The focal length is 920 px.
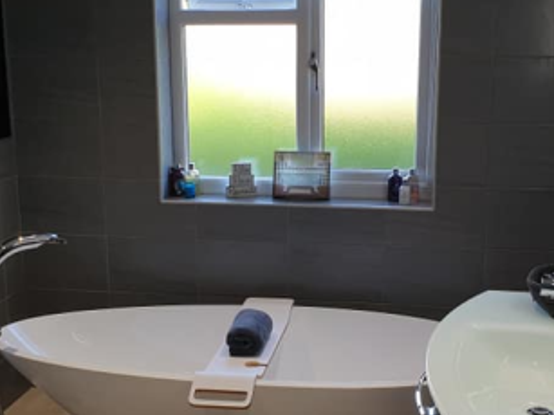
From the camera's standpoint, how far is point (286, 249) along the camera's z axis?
13.6 feet

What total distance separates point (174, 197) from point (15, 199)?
746 millimetres

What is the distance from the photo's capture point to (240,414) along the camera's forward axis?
3153mm

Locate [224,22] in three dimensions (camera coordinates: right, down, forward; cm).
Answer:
(-24, -84, 422)

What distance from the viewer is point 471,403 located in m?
2.21

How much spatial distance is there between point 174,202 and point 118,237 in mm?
323

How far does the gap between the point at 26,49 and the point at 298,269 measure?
1.58 metres

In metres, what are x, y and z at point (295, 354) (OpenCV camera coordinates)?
(0.08, 0.62, 3.88)

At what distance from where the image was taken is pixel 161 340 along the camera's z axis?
402cm

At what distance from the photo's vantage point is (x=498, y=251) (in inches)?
156

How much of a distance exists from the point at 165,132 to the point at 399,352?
146 cm

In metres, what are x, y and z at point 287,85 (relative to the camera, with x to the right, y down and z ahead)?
(0.05, -0.56, 4.25)

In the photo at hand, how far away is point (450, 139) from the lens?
12.9 ft

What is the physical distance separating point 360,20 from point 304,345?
1463 mm

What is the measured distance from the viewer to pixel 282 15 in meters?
4.18

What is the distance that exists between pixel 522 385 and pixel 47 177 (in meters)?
2.55

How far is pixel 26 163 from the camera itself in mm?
4301

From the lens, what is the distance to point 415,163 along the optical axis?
421cm
